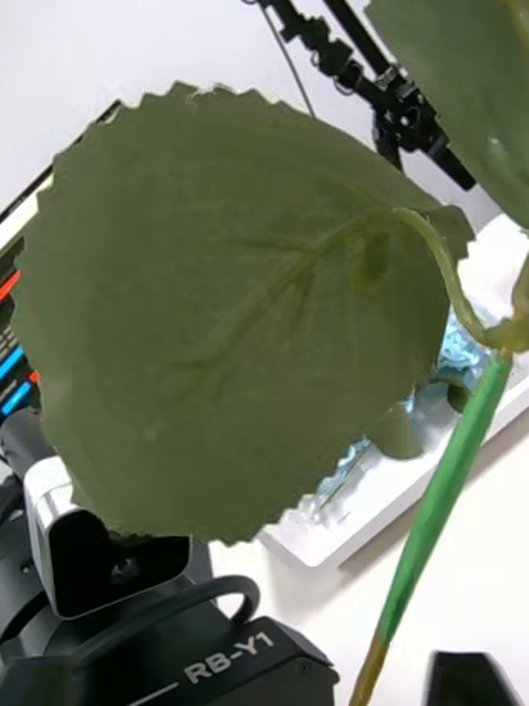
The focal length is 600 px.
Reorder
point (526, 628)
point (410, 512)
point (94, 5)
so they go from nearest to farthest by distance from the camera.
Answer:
point (526, 628) < point (410, 512) < point (94, 5)

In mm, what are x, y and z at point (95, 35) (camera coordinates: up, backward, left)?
(1039, -1967, 554)

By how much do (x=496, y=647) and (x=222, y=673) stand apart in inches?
16.22

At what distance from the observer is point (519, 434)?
643 mm

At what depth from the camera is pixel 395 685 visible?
0.54m

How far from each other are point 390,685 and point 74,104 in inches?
79.30

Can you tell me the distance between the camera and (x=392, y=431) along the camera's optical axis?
0.73 m

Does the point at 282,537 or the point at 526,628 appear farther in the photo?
the point at 282,537

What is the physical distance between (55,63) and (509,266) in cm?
173.0

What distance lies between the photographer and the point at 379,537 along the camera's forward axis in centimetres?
68.9

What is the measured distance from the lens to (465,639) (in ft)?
1.72

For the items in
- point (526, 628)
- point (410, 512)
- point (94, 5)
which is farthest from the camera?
point (94, 5)

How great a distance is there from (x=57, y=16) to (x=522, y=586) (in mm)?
2112

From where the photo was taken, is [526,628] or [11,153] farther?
[11,153]

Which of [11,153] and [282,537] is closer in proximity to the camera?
[282,537]

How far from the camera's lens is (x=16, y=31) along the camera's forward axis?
6.327 feet

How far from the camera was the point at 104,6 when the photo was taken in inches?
76.53

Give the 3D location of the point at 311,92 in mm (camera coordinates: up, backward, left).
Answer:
(881, -2067, -156)

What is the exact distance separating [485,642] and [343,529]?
242 millimetres

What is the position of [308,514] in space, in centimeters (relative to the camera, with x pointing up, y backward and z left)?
(-21.4, -79.3, -5.7)

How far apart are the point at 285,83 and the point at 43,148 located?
2.799 ft

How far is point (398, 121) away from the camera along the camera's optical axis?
42.45 inches

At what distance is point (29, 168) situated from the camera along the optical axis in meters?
2.04
